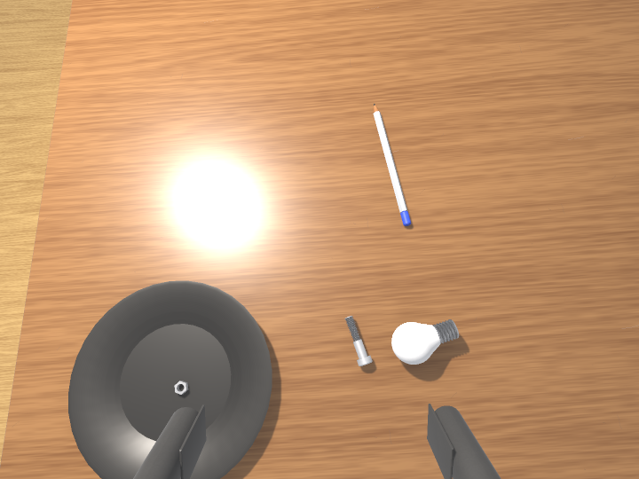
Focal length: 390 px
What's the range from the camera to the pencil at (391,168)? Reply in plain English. It's about 15.1 inches away.
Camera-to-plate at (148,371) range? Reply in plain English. 13.3 inches, roughly.
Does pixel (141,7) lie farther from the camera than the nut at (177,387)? Yes.
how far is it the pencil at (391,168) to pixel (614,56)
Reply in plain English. approx 11.0 inches
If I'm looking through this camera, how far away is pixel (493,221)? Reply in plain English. About 14.6 inches from the camera.
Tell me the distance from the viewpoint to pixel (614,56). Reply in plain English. It's 16.6 inches away.
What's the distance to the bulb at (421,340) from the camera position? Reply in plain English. Close to 12.2 inches.
